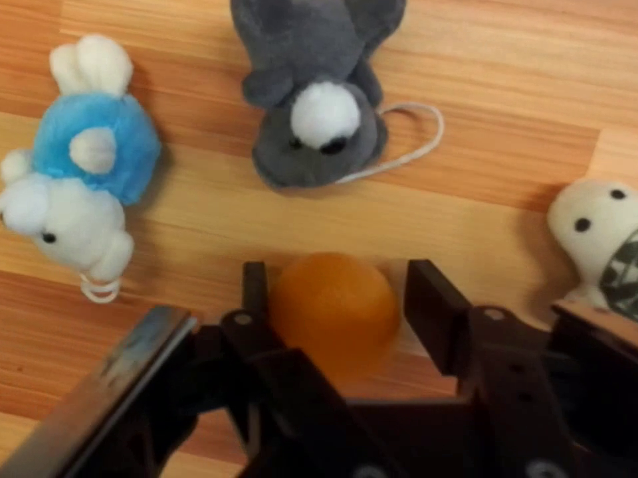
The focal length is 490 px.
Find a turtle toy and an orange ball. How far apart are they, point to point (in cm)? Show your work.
Turtle toy: pixel (633, 252), depth ≈ 14.7 cm
Orange ball: pixel (335, 309), depth ≈ 14.9 cm
Gap across the image ≈ 9.1 cm
Depth gap = 14.9 − 14.7 = 0.2 cm
Total distance = √(gap across the image² + depth gap²) = √(9.1² + 0.2²) = 9.1 cm
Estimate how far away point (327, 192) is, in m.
0.181
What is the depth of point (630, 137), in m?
0.168
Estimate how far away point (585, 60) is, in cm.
16.5
